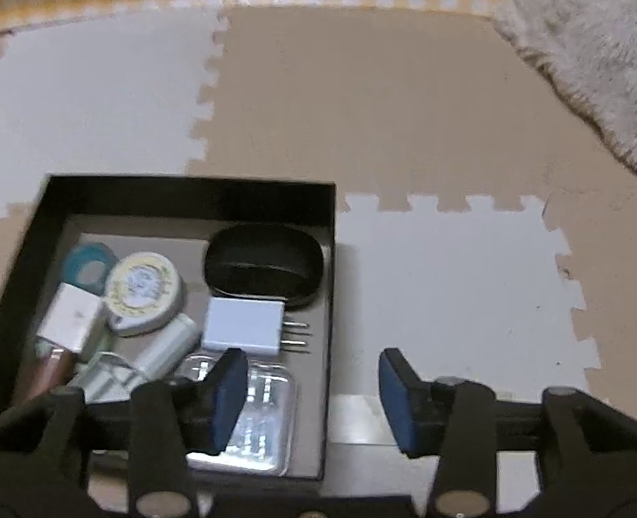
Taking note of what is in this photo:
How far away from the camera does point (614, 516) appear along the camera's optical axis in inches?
1.93

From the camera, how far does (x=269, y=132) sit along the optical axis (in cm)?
42.3

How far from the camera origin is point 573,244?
370 mm

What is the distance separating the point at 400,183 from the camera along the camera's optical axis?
397mm

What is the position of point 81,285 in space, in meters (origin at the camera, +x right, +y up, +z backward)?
(-0.166, -0.020, -0.330)

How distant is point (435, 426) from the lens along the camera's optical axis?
0.297 feet

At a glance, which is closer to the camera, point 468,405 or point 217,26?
point 468,405

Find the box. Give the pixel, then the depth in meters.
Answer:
(46, 210), 0.308 meters

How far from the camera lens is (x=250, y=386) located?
0.29 metres

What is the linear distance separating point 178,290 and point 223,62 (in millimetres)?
264

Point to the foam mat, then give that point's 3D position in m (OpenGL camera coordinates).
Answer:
[444,278], at (0.088, -0.014, -0.352)

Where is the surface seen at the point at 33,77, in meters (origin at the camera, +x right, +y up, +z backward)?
(-0.313, 0.195, -0.470)

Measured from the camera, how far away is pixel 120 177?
0.31 meters

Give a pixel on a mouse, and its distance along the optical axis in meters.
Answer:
(264, 264), 0.319 meters

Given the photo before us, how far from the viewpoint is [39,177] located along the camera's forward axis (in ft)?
1.30

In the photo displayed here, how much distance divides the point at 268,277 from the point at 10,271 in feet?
0.53

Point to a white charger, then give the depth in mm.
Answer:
(243, 325), 303 mm

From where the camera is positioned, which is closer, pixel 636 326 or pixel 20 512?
pixel 20 512

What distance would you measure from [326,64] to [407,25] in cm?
12.1

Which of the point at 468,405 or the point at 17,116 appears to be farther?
the point at 17,116

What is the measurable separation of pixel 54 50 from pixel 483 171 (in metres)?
0.48
